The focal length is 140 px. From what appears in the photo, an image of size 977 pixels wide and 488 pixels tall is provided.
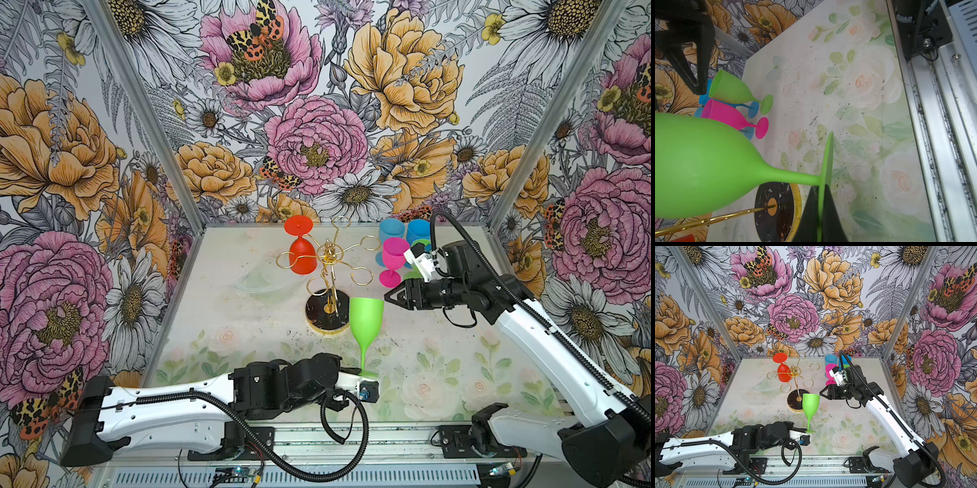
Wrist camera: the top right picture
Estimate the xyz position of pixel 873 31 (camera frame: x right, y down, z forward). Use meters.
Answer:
(0.139, -0.203, 0.320)

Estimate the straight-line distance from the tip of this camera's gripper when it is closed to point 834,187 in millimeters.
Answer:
206

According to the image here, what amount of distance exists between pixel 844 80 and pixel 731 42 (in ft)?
2.382

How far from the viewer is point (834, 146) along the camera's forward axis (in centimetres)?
30.6

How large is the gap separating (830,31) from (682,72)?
0.375 meters

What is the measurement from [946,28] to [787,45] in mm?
479

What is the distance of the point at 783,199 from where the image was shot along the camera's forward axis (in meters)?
0.331

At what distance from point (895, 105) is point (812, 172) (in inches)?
8.81

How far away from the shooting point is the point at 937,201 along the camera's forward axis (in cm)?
19.1

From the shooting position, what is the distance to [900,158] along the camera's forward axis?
227 mm

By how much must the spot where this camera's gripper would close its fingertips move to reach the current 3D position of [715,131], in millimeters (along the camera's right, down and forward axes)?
(-78, -41, 11)

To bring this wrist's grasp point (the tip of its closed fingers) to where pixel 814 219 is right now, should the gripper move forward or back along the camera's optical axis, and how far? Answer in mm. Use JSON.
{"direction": "back", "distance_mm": 29}

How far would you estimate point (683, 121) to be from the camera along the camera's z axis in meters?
0.102

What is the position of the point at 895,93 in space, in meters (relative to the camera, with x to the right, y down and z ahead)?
(0.154, -0.049, 0.256)

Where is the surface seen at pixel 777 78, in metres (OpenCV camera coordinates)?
(-0.147, -0.154, 0.522)

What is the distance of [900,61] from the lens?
26.5cm

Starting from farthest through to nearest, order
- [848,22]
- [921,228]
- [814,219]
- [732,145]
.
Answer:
[848,22] → [921,228] → [732,145] → [814,219]

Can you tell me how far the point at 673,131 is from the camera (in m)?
0.096

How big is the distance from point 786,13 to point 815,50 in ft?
1.042

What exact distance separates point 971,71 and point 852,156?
0.226 meters

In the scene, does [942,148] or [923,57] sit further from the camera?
[923,57]

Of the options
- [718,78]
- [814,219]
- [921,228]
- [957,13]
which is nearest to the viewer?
[814,219]

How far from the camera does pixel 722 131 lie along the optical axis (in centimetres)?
10.9

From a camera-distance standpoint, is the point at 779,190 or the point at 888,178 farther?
the point at 779,190

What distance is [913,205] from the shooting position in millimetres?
204

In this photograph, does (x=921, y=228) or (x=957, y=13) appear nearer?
(x=921, y=228)

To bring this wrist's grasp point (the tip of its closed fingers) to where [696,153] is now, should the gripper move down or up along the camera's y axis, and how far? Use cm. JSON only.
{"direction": "up", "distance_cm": 2.8}
